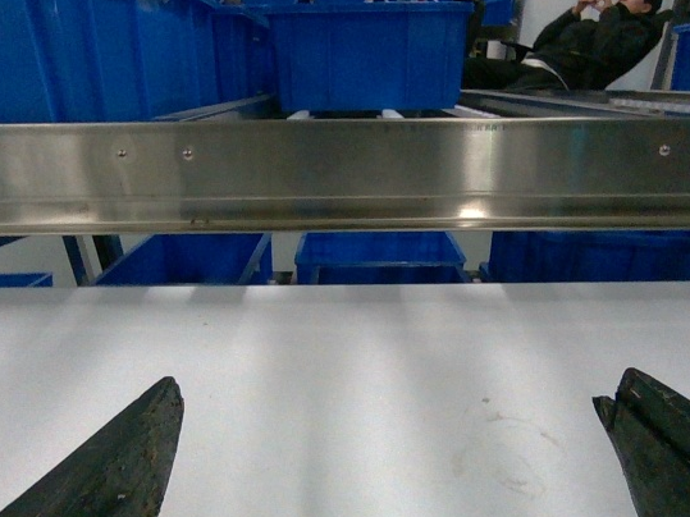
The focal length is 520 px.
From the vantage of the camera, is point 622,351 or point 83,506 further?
point 622,351

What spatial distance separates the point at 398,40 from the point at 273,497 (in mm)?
774

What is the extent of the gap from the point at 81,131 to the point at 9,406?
8.92 inches

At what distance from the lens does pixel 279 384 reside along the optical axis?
0.42m

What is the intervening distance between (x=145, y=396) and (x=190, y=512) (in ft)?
0.88

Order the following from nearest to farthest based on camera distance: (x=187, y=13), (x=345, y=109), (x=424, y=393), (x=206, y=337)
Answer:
(x=424, y=393), (x=206, y=337), (x=187, y=13), (x=345, y=109)

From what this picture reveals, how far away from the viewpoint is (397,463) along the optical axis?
1.133ft

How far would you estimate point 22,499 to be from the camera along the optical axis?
0.224ft

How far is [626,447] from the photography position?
0.292ft

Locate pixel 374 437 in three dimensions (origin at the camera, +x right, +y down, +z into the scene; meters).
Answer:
(0.021, 0.129, 0.367)

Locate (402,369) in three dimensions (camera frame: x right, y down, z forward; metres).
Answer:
(0.049, 0.094, 0.433)

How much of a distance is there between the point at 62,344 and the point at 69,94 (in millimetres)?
219

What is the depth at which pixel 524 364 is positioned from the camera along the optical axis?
435 millimetres

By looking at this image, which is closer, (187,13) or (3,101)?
(3,101)

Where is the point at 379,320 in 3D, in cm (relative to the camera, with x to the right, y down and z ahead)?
(3.3, 6.0, 49.6)

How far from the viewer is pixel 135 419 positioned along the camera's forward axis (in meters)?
0.08

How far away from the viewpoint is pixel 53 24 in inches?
16.81

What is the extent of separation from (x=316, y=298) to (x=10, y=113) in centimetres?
31.5

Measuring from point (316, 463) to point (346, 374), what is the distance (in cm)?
9.4

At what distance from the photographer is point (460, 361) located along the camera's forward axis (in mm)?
440

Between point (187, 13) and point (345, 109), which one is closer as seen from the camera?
point (187, 13)

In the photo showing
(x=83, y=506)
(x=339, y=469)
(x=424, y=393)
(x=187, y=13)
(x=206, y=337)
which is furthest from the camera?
(x=187, y=13)

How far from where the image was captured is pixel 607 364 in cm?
43.4
